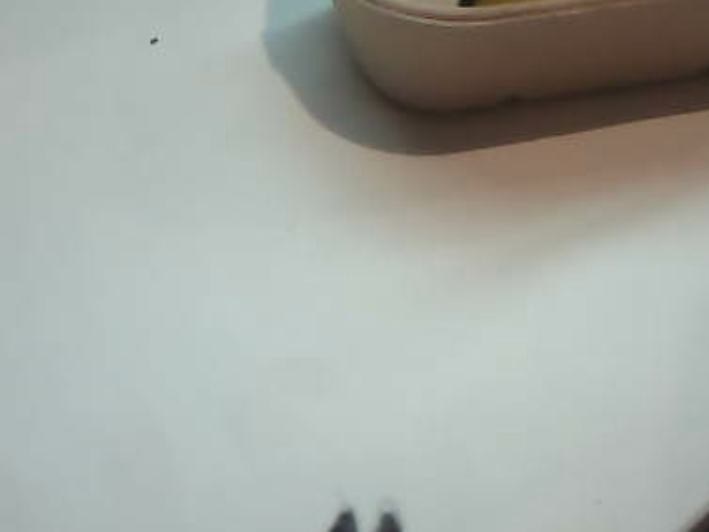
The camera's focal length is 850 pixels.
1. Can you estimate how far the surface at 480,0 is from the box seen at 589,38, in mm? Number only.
37
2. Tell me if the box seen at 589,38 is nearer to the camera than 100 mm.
no
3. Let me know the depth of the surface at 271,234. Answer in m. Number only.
0.232
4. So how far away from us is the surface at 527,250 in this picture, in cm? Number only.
22.9
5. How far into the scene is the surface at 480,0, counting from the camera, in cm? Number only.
25.3
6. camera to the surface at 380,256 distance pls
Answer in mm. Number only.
227
